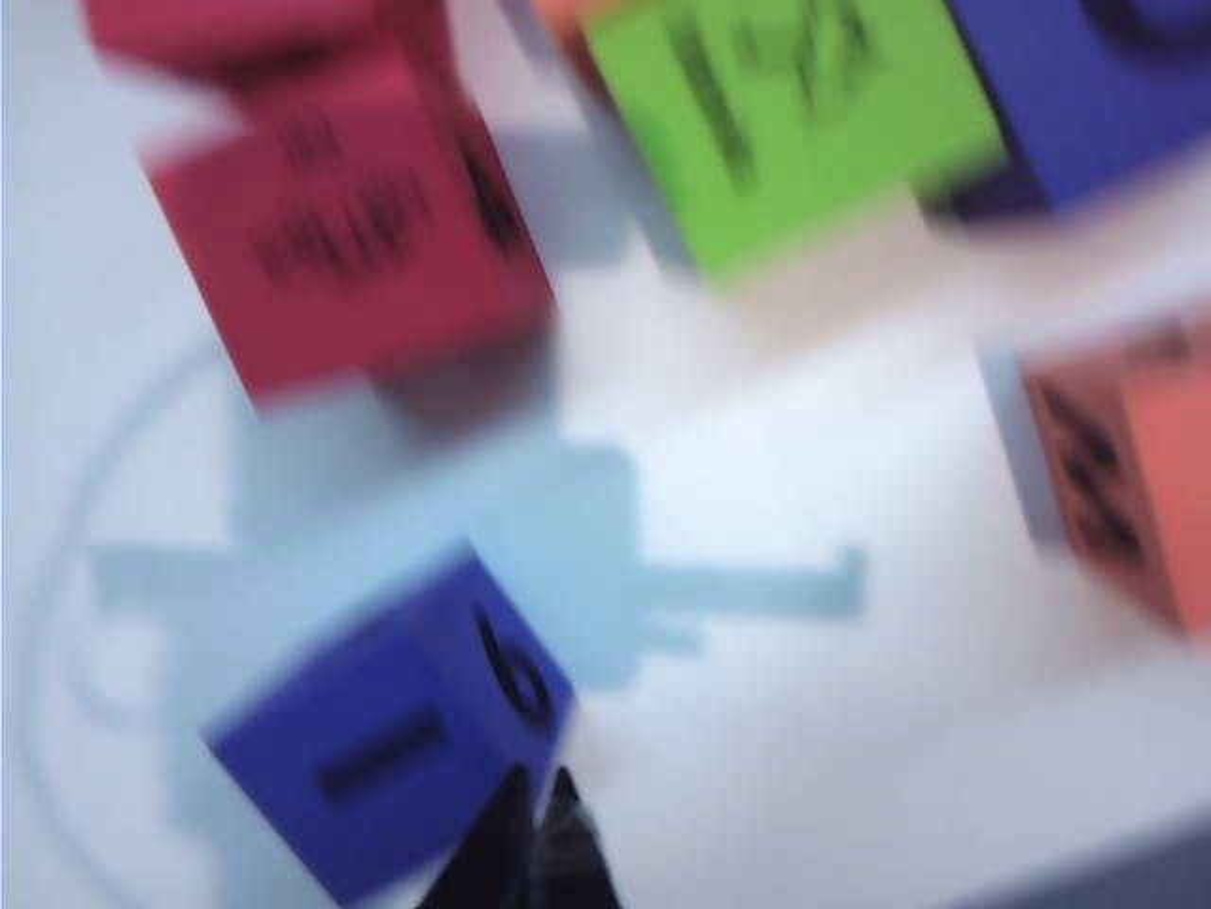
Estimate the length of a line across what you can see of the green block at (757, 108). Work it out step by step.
True size ≈ 5.0 cm
Opposite edges: (643, 152), (956, 32)
Size in the image = √((956 - 643)² + (152 - 32)²) = 335 px
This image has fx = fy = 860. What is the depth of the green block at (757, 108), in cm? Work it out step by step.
Depth = focal length × true size / size in the image = 860 × 5.0 / 335 = 12.8 cm
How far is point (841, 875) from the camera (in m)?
0.224
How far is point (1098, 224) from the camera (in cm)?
18.0
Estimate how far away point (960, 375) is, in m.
0.191
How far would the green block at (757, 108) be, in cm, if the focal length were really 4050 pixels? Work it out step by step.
Depth = focal length × true size / size in the image = 4050 × 5.0 / 335 = 60.4 cm
